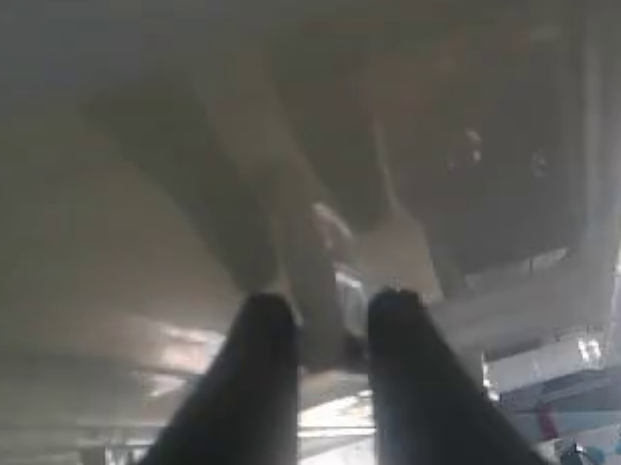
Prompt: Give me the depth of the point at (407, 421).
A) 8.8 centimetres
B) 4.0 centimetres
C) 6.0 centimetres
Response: A

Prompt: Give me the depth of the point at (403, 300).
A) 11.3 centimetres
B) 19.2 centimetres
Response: A

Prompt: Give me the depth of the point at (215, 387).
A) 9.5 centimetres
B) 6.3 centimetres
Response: A

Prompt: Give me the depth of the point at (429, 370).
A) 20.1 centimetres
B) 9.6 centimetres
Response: B

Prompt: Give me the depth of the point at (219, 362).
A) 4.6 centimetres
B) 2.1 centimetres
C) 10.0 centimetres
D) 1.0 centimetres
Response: C

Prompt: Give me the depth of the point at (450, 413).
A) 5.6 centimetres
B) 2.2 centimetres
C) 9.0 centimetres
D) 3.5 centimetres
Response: C

